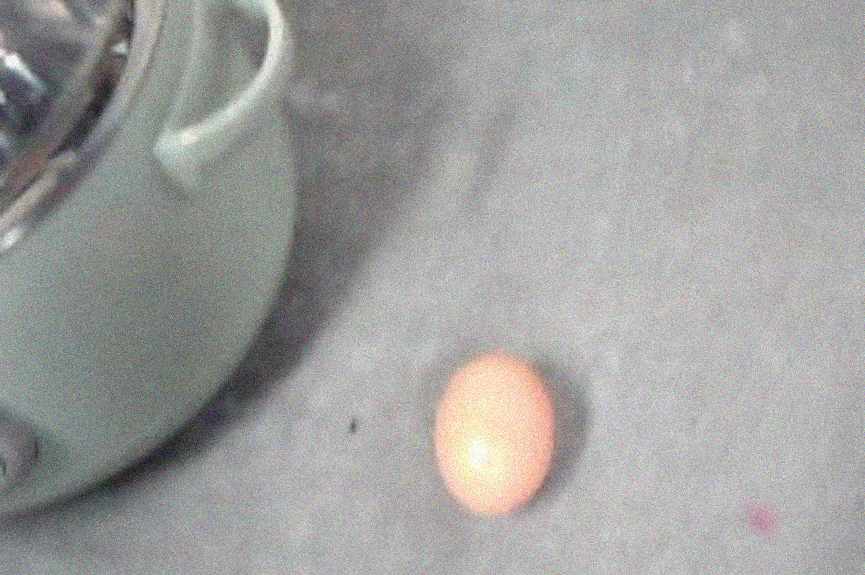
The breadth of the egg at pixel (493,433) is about 4.3 centimeters.
